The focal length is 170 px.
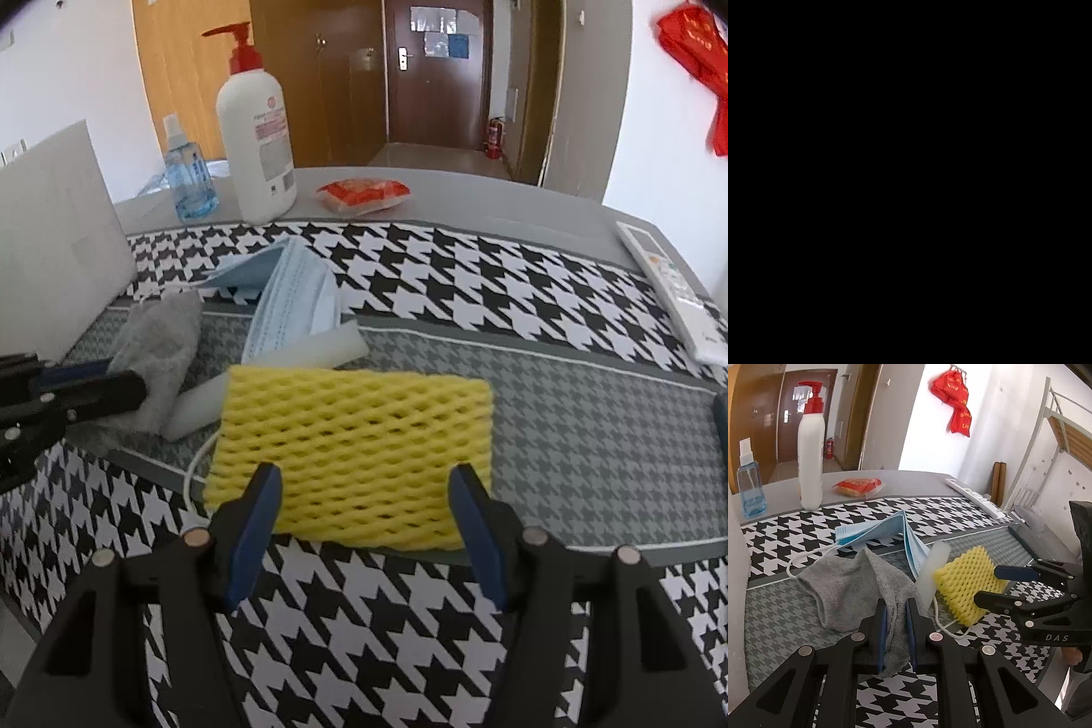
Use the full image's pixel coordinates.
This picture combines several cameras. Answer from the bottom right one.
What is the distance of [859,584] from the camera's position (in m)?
0.13

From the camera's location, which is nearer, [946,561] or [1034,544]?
[946,561]

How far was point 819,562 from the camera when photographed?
14.2 cm

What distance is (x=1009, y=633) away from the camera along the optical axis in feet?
0.51

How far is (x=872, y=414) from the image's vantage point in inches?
56.06

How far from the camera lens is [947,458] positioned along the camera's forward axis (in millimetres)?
1443

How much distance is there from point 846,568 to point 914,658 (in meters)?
0.10

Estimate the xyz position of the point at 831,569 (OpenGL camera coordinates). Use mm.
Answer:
(-68, -20, -138)

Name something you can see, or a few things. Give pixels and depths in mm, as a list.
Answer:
- grey knitted sock (850,588): 132 mm

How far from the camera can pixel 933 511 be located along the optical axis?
31.4 centimetres

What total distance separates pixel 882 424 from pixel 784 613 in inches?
67.56

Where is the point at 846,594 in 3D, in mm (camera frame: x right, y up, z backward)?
(-51, -40, -131)

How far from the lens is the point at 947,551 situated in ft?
0.67

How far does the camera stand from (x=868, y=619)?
89mm

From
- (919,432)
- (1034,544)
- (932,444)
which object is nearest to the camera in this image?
(1034,544)

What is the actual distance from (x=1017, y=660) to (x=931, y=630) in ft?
0.46

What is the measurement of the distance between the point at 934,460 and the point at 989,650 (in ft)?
5.14

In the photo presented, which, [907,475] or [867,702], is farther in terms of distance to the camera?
[907,475]
